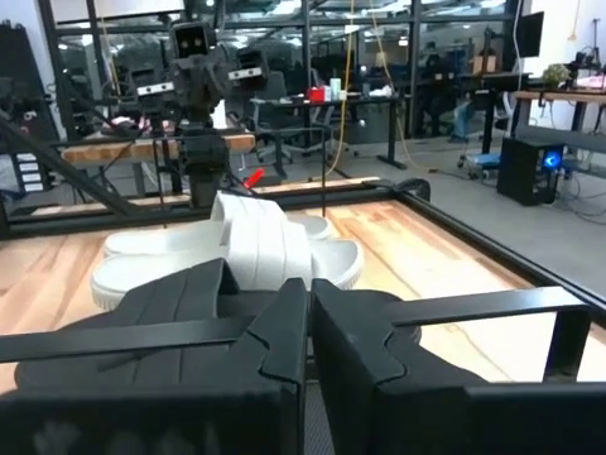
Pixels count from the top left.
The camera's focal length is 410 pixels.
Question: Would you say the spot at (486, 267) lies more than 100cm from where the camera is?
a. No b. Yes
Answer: a

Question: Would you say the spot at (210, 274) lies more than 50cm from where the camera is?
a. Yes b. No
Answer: b

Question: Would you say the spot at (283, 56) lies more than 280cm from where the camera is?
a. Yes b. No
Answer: a

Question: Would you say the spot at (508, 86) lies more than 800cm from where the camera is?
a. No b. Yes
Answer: a

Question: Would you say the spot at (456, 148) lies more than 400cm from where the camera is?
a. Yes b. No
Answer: a

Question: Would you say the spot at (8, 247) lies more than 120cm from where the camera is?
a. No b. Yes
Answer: a

